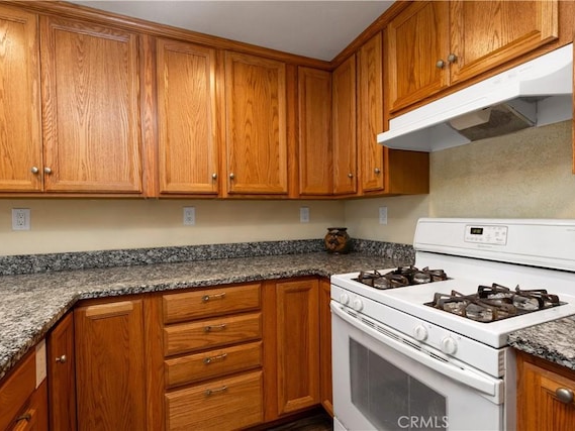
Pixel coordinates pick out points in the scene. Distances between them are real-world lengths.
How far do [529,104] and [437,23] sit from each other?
21.0 inches

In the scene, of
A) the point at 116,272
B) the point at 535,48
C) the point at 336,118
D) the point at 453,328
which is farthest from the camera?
the point at 336,118

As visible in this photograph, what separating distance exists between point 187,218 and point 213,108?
0.75 meters

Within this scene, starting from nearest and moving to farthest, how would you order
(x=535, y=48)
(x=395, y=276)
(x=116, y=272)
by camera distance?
(x=535, y=48) → (x=395, y=276) → (x=116, y=272)

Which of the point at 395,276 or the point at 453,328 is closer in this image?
the point at 453,328

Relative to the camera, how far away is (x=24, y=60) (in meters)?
1.47

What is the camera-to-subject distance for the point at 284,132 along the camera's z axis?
2.05 m

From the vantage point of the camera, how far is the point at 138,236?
6.46 ft

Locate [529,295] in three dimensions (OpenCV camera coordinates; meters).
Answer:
(0.80, 0.27, 1.04)

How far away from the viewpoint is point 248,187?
1.94 m

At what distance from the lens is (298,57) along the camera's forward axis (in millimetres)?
2082

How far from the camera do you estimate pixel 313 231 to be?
98.2 inches

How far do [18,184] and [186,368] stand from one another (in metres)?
1.21

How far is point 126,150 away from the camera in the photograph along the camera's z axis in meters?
1.67

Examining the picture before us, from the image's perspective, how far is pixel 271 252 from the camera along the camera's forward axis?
2.30m

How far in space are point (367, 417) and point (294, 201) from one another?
1.51 m

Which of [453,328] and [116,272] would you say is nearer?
[453,328]

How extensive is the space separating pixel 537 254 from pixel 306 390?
1323 millimetres

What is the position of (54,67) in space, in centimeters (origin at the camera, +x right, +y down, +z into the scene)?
(-117, -74, 152)

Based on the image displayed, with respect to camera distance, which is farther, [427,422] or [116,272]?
[116,272]

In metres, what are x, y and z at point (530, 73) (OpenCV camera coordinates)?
(0.79, -0.46, 1.02)

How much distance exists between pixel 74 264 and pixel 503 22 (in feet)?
7.73

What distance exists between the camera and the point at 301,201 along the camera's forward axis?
2440 millimetres
